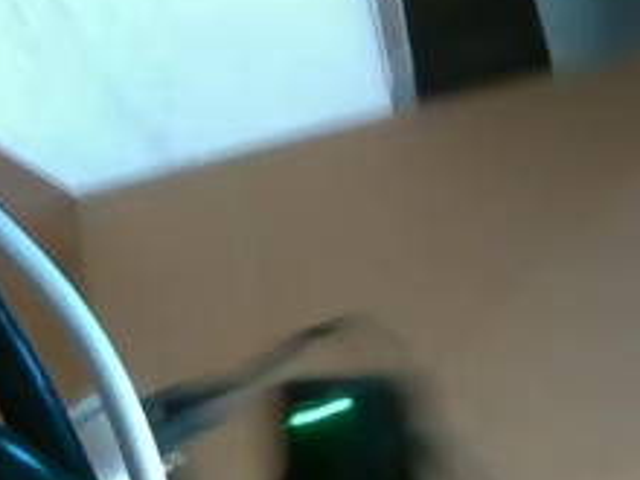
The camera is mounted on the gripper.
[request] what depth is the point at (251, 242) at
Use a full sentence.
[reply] The range from the camera to the point at (251, 242) is 100 cm.
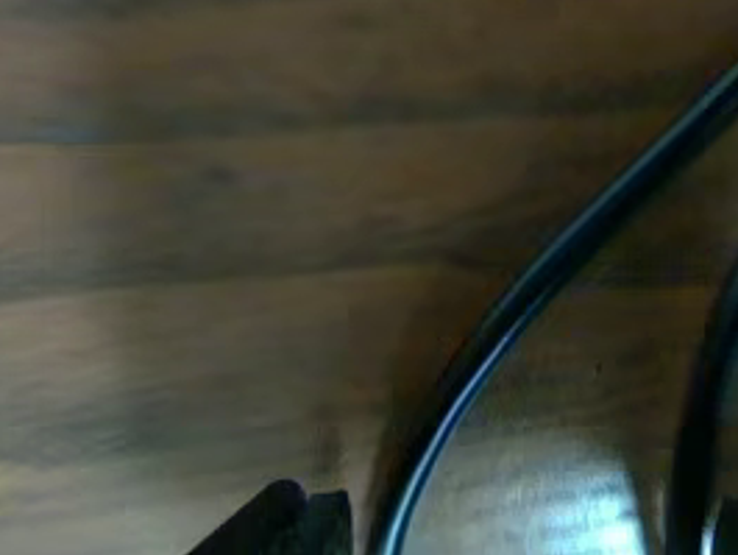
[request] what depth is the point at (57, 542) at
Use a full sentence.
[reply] The range from the camera to the point at (57, 542) is 12 cm.
